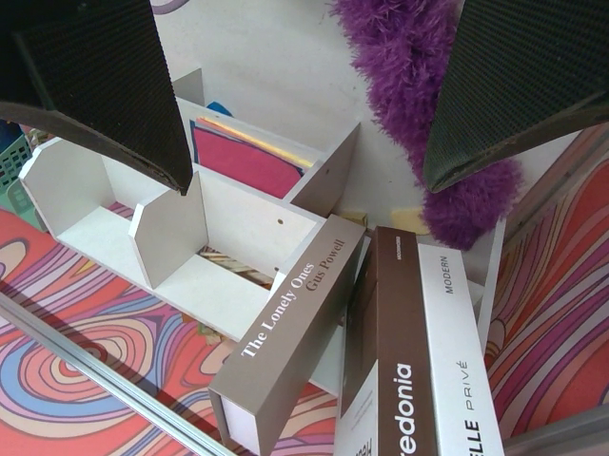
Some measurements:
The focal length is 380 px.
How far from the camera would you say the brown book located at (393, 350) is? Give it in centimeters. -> 28.1 cm
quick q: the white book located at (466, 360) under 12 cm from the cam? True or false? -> false
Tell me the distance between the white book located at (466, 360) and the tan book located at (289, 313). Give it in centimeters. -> 14.3 cm
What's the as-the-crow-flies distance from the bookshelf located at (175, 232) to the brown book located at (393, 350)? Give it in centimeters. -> 33.0 cm
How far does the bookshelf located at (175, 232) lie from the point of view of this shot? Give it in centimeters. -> 49.3 cm
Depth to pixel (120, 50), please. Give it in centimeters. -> 9.3 cm
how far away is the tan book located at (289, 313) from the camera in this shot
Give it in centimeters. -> 32.1 cm
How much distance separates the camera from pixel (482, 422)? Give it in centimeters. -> 25.1 cm
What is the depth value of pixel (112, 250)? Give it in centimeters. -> 53.9 cm
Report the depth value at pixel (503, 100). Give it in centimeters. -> 8.8 cm
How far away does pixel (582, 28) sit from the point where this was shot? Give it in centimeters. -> 6.6 cm
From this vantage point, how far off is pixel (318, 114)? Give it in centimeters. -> 63.6 cm
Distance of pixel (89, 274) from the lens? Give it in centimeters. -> 80.8 cm
